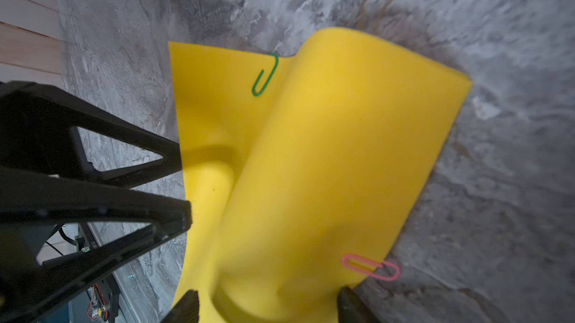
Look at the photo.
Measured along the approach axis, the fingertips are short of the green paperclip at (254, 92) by 6.0 cm.
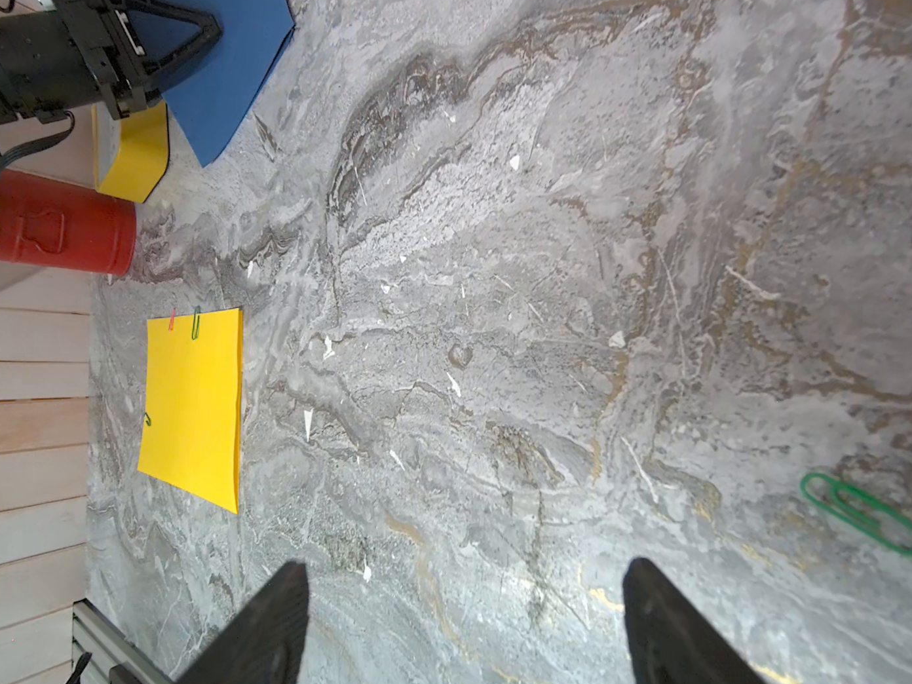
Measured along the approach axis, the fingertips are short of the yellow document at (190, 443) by 25.4 cm.
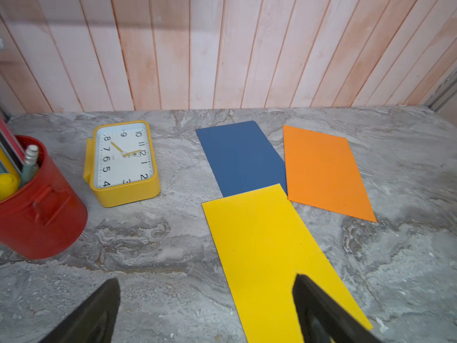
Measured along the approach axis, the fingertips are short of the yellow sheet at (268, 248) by 14.1 cm.
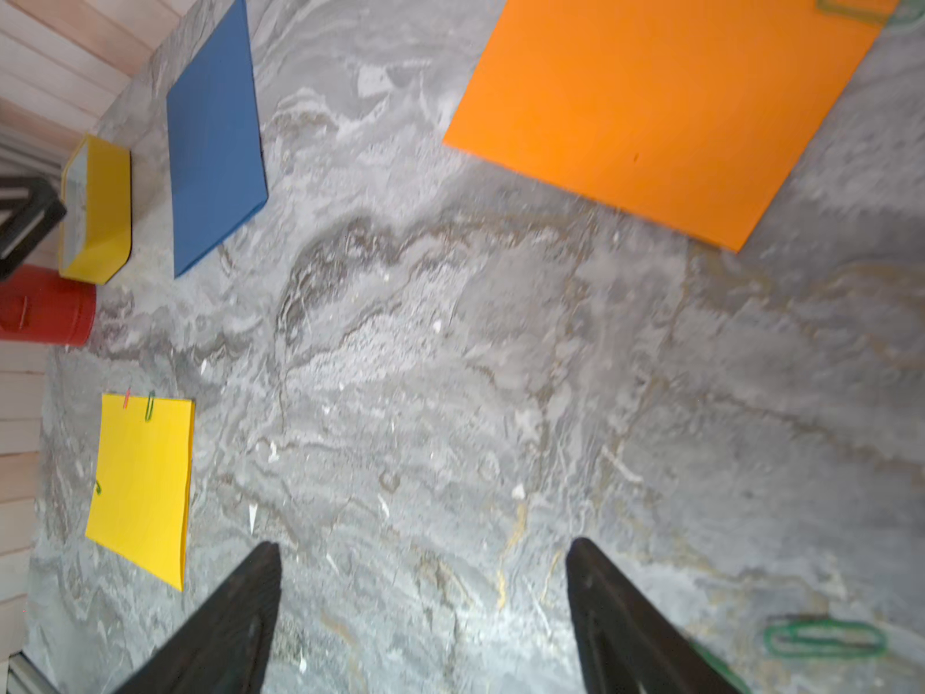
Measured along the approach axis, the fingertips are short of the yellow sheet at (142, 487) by 22.0 cm.
